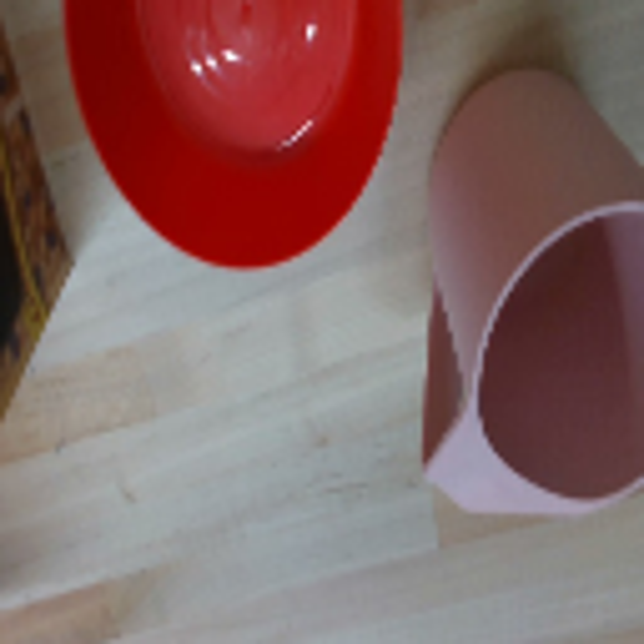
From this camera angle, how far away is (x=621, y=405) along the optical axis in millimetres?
224

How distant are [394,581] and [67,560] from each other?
18.2 centimetres

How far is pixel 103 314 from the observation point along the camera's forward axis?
28.8cm

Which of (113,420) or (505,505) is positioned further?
(113,420)

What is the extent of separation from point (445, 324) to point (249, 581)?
0.571 feet

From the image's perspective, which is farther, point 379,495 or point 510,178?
point 379,495

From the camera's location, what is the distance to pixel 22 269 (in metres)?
0.234

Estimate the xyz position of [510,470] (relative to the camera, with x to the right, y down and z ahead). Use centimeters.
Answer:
(6.3, 3.8, 21.0)

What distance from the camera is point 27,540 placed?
336mm

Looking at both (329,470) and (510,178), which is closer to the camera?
(510,178)

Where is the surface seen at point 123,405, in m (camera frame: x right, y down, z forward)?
(-0.098, 0.031, 0.307)

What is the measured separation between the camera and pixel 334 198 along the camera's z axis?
234mm

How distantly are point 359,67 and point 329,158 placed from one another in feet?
0.093

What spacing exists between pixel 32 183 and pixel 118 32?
5.8cm

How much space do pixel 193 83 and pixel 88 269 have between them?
0.082m

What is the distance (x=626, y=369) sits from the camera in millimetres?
230

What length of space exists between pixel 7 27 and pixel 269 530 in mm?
218

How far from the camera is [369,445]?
1.055 feet

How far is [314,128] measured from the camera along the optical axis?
25.5 cm

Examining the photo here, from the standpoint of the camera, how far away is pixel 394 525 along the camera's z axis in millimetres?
343

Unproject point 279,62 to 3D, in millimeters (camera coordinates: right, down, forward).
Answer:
(-17, -77, 249)
